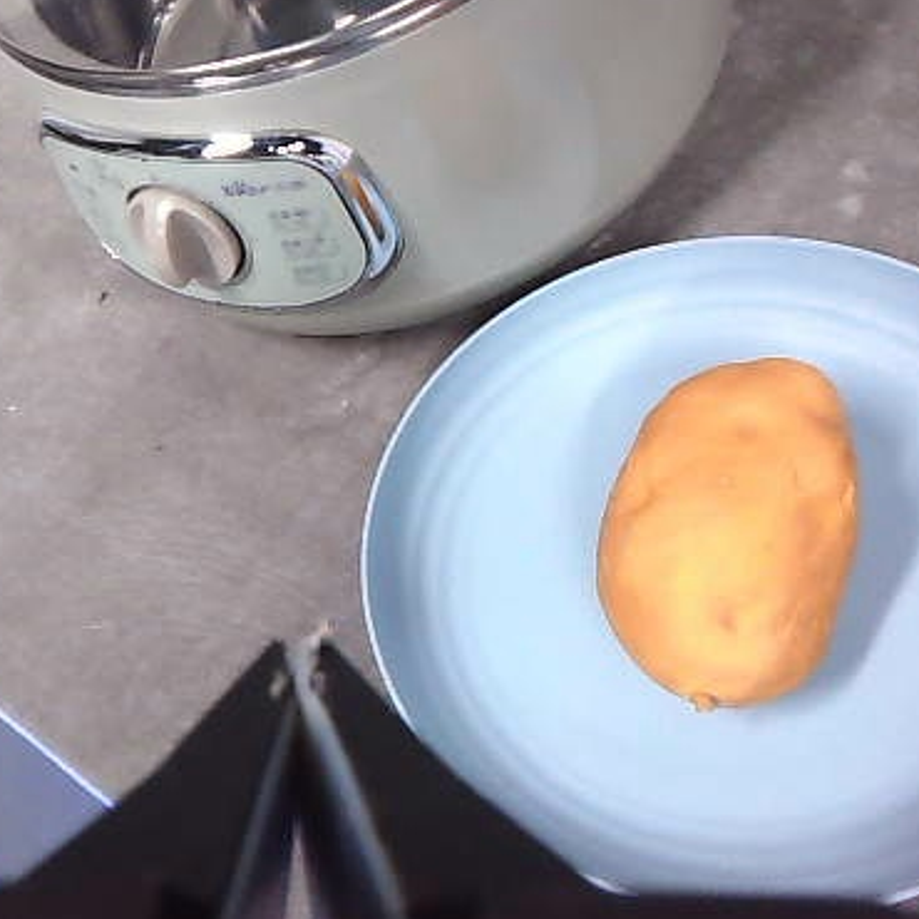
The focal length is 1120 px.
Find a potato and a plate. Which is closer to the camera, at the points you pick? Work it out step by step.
Potato: pixel (728, 527), depth ≈ 26.9 cm
Plate: pixel (505, 582), depth ≈ 34.2 cm
Compare the depths: 26.9 < 34.2
Closer: potato
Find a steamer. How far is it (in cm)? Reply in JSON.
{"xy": [480, 137], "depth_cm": 31.7}
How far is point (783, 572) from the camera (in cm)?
26.7
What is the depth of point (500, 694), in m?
0.33
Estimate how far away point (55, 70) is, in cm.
32.7
